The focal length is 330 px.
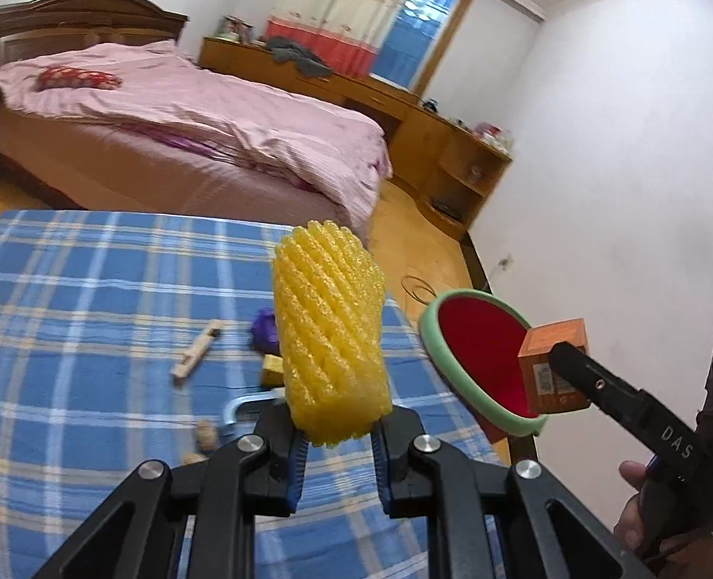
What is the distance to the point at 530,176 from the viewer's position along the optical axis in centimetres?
179.8

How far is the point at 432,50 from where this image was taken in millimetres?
2705

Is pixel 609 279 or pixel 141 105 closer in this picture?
pixel 141 105

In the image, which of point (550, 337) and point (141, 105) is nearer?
point (550, 337)

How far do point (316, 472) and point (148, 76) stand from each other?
6.806 ft

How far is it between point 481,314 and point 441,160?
2407 mm

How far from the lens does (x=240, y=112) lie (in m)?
1.14

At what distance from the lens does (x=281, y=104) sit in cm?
159.0

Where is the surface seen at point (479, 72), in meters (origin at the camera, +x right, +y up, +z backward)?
(1.272, 2.205, -2.705)

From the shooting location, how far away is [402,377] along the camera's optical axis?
345 millimetres

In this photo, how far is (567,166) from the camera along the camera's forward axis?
1422mm

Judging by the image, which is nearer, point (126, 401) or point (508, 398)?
point (126, 401)

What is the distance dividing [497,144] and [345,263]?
265.8 centimetres

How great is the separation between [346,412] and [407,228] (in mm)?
2317

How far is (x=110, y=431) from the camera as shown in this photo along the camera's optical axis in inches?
6.82

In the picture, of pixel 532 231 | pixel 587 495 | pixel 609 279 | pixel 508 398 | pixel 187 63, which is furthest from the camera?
pixel 187 63

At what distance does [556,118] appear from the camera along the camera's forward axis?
1.64m

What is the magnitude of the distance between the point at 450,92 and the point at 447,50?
469mm

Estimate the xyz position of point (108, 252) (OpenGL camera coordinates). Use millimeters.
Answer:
(-276, 43, -295)

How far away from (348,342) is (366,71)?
11.554 ft

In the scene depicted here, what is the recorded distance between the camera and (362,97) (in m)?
2.74

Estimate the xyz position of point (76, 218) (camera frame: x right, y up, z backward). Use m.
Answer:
(-0.355, 0.093, -0.306)

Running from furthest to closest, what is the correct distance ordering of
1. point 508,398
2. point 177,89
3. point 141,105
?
point 177,89
point 141,105
point 508,398
